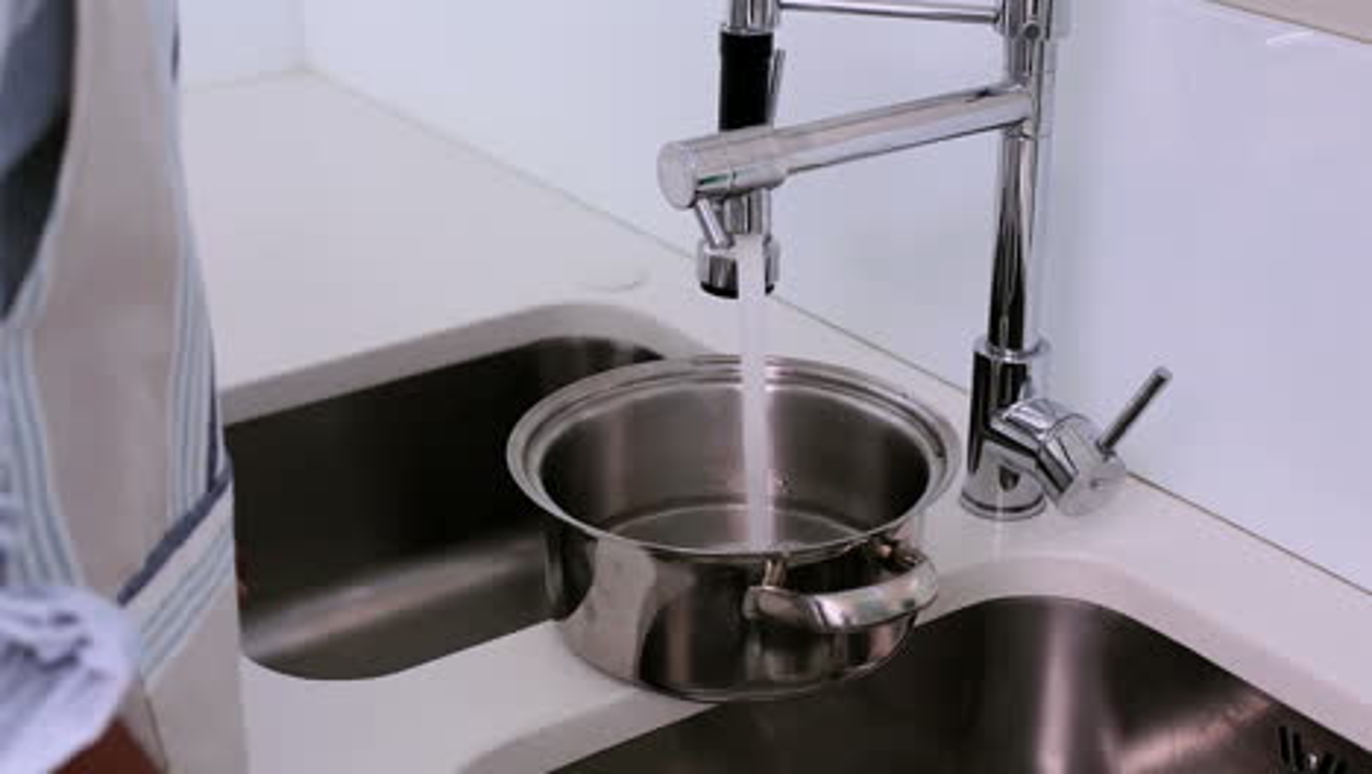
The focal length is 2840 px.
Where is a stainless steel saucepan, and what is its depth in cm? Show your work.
Position in the image: (693, 523)
Opposite edges: (523, 488), (910, 535)
Size in pixels = √((910 − 523)² + (535 − 488)²) = 390 px
Actual size ≈ 21.7 cm
Depth = focal length × actual size / size in pixels = 2840 × 21.7 / 390 = 158.0 cm
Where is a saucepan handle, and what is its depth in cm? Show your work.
Position in the image: (851, 602)
Opposite edges: (749, 617), (936, 584)
Size in pixels = √((936 − 749)² + (617 − 584)²) = 190 px
Actual size ≈ 9.5 cm
Depth = focal length × actual size / size in pixels = 2840 × 9.5 / 190 = 142.0 cm
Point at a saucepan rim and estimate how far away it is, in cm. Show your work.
Position in the image: (713, 373)
Opposite edges: (514, 438), (960, 455)
Size in pixels = √((960 − 514)² + (455 − 438)²) = 446 px
Actual size ≈ 24.9 cm
Depth = focal length × actual size / size in pixels = 2840 × 24.9 / 446 = 158.6 cm
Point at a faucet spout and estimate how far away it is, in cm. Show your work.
Position in the image: (828, 142)
Opposite edges: (658, 180), (1030, 98)
Size in pixels = √((1030 − 658)² + (180 − 98)²) = 381 px
Actual size ≈ 19.5 cm
Depth = focal length × actual size / size in pixels = 2840 × 19.5 / 381 = 145.4 cm
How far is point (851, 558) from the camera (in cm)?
144.4
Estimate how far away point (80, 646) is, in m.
1.051
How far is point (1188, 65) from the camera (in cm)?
154.9
